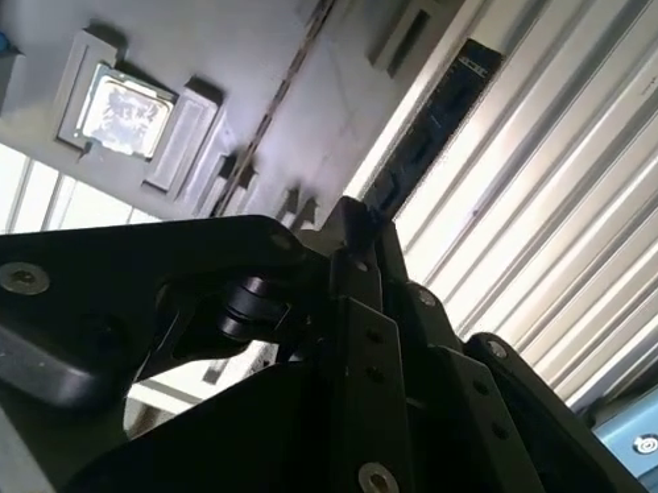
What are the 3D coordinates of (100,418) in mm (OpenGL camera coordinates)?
(-30, -23, -69)

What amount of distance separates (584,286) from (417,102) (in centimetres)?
15.1

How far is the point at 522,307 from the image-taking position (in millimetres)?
309

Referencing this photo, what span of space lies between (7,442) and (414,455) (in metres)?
0.053

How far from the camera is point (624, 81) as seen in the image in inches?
9.67

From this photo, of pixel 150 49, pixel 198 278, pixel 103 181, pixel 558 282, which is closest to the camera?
pixel 198 278

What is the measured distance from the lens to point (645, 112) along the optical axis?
0.829 feet

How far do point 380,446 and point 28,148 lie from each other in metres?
0.252

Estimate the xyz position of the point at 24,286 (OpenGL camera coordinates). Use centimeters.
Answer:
(-4.2, -0.6, -7.2)

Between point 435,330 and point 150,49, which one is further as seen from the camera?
point 150,49

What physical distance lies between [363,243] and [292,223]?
13.2 centimetres

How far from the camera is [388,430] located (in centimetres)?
7.1

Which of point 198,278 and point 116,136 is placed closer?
point 198,278

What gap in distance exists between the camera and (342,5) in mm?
216

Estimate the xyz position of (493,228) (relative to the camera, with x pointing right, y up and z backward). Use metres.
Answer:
(0.091, 0.010, -0.284)

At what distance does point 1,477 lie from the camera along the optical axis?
0.217 ft

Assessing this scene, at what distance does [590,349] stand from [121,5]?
0.321m

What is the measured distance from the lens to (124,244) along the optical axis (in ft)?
0.291

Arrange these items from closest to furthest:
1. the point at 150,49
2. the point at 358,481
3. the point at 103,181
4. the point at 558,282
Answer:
the point at 358,481 < the point at 150,49 < the point at 103,181 < the point at 558,282

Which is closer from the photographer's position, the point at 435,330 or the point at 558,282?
the point at 435,330

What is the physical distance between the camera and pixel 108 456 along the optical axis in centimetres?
6.0

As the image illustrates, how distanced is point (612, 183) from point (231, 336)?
0.788ft

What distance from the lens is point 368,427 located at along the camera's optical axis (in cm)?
6.9
